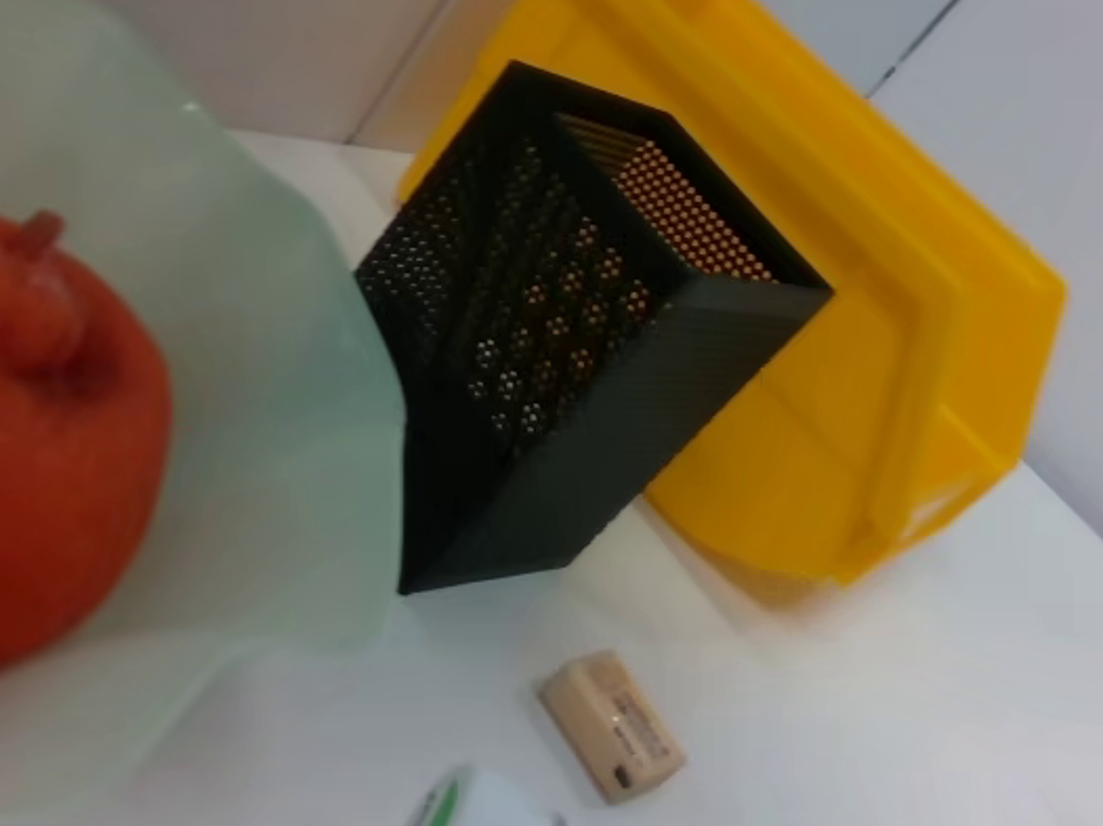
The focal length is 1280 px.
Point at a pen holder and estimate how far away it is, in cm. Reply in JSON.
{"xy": [576, 358], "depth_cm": 27.8}
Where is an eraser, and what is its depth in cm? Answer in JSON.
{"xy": [612, 728], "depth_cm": 29.8}
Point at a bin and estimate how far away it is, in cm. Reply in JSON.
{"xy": [828, 251], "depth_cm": 36.6}
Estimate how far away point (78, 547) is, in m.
0.207
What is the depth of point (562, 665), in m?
0.325
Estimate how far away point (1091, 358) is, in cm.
71.5
